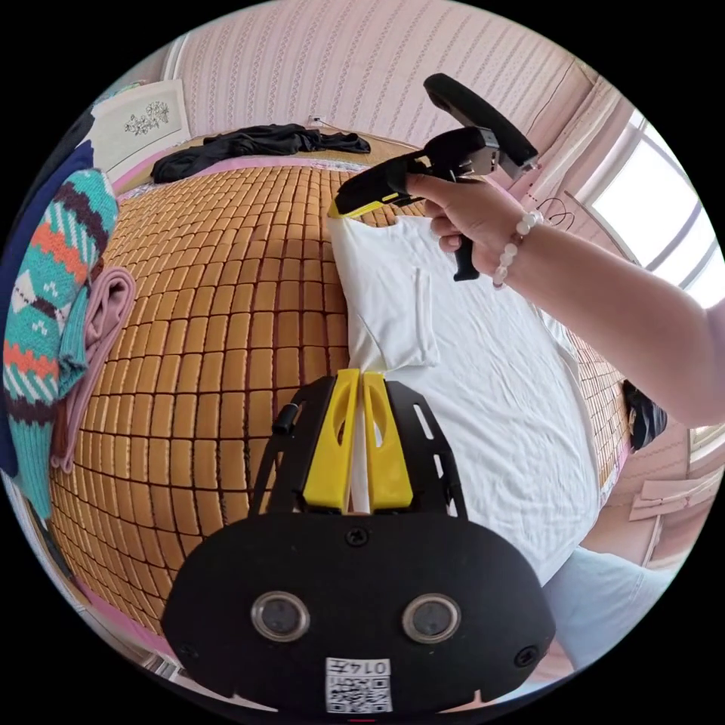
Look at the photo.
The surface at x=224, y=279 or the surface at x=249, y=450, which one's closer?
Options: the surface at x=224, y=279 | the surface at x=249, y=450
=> the surface at x=249, y=450
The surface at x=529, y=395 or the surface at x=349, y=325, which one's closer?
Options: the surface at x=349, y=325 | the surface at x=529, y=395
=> the surface at x=349, y=325
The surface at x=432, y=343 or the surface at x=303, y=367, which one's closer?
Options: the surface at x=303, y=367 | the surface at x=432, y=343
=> the surface at x=303, y=367
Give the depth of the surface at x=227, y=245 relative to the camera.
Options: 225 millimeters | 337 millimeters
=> 225 millimeters
